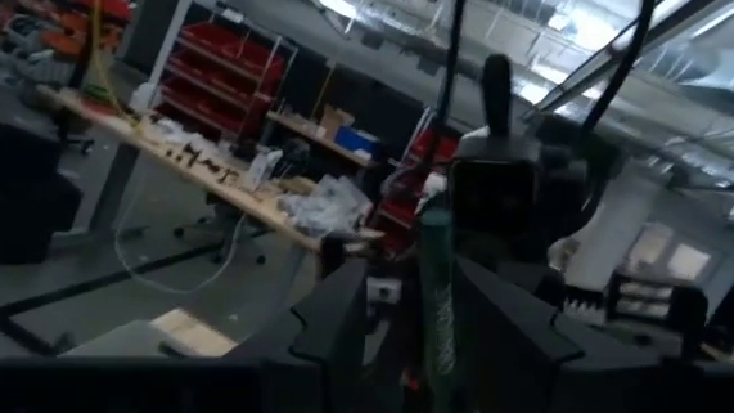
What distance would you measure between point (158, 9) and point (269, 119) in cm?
160.9

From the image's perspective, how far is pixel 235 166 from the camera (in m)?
2.281

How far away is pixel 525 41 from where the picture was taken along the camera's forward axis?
3.808m

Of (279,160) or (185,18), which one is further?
(185,18)

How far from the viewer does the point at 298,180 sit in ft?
8.226

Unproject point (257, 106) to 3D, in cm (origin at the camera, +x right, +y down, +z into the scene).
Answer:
(-116.4, -107.2, 448.1)

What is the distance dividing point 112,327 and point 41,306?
289 mm

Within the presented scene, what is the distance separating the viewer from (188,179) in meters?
1.906

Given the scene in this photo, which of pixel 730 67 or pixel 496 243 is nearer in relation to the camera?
pixel 496 243

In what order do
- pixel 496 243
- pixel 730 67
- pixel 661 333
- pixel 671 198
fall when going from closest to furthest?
1. pixel 661 333
2. pixel 496 243
3. pixel 730 67
4. pixel 671 198

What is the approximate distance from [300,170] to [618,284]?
254.3 centimetres

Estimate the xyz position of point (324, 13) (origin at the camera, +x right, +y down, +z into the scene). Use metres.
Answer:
(-0.463, -2.119, 4.583)

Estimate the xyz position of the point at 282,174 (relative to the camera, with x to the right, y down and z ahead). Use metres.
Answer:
(-0.509, -0.194, 2.529)

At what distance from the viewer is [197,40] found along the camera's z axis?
442.3cm

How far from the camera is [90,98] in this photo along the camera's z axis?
7.215ft

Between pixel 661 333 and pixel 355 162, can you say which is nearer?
pixel 661 333

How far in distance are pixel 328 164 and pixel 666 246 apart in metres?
3.603

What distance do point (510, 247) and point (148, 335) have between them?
577 millimetres

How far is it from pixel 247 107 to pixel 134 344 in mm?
4146

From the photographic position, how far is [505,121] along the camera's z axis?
22.7cm

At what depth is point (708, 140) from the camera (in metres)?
3.804

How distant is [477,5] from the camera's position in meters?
3.755

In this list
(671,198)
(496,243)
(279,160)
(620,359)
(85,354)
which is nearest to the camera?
(620,359)
